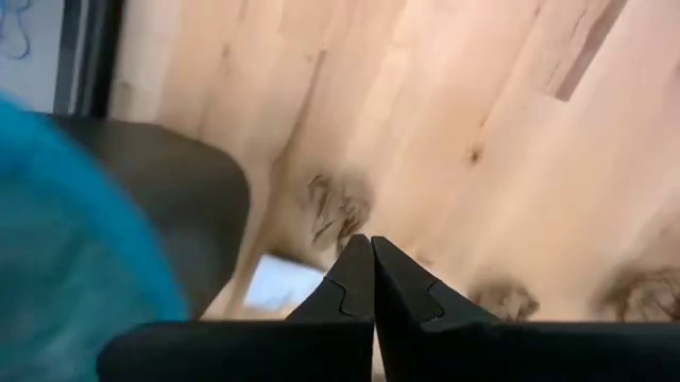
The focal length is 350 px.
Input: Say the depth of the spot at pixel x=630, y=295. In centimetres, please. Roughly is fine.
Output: The spot at pixel x=630, y=295 sits about 25 cm away.
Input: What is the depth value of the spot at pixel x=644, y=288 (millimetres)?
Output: Looks like 247 mm.
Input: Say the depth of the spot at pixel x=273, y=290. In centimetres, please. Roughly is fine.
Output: Roughly 32 cm.
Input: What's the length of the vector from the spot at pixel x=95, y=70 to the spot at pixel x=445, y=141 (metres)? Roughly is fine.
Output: Estimated: 0.32 m.
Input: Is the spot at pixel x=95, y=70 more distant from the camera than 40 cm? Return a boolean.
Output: false
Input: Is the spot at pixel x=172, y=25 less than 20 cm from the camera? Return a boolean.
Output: false
